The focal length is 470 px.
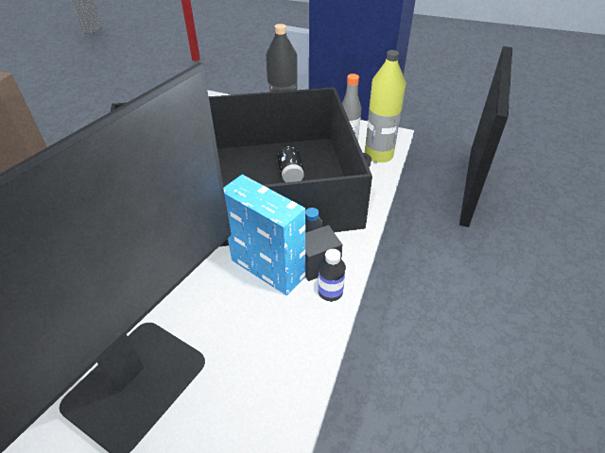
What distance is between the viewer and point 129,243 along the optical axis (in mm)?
708

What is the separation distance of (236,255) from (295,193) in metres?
0.191

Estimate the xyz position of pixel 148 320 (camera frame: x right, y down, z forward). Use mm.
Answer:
(-315, 193, 976)

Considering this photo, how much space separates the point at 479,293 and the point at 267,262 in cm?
136.7

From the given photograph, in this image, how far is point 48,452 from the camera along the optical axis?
0.797 m

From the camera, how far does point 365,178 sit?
1039 millimetres

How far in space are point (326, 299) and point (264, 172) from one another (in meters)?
0.466

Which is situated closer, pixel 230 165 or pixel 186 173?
pixel 186 173

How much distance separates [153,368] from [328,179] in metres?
0.519

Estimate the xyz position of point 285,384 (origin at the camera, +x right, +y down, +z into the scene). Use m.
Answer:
(-0.030, 0.296, 0.874)

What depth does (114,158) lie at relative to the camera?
24.48 inches

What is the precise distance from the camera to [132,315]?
784 mm

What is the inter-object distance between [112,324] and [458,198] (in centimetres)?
208.1

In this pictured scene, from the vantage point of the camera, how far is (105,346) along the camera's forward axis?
0.756 metres

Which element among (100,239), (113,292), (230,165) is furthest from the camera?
(230,165)

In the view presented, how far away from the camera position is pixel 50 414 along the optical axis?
84.1 centimetres

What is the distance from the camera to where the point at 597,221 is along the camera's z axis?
233.7 cm

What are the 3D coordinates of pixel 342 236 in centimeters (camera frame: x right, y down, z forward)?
(9.9, 2.4, 114.0)

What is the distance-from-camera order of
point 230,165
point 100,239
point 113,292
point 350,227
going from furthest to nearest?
point 230,165 → point 350,227 → point 113,292 → point 100,239

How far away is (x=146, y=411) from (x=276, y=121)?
2.759 feet

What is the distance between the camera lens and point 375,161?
134.4cm

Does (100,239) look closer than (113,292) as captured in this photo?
Yes

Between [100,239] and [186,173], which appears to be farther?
[186,173]
